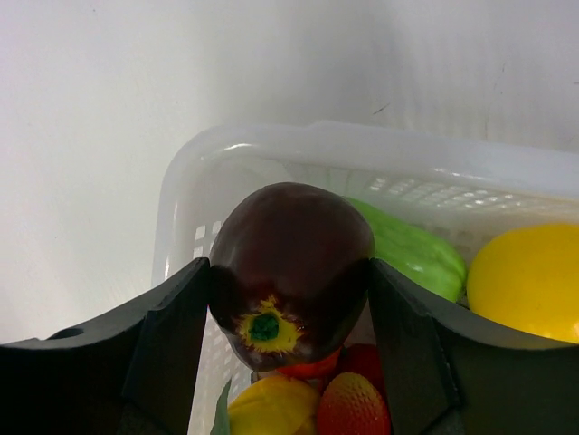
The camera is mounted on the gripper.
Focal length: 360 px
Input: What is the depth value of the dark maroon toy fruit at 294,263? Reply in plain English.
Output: 124 mm or so.
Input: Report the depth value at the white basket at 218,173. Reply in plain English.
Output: Around 154 mm.
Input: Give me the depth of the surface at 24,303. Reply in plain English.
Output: I'd estimate 304 mm.
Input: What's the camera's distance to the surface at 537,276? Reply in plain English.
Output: Maybe 169 mm.
